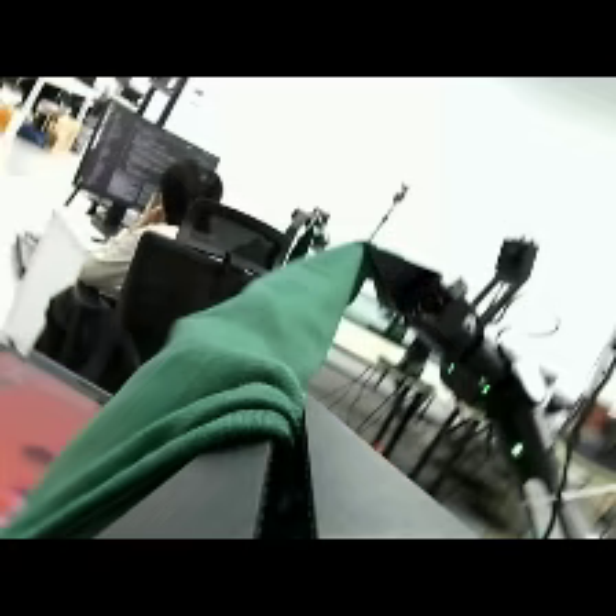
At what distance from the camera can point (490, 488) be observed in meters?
3.41

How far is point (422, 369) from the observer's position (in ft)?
8.27

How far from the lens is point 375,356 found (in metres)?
2.56

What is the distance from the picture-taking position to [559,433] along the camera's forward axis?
273.4 cm

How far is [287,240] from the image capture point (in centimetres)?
186.1
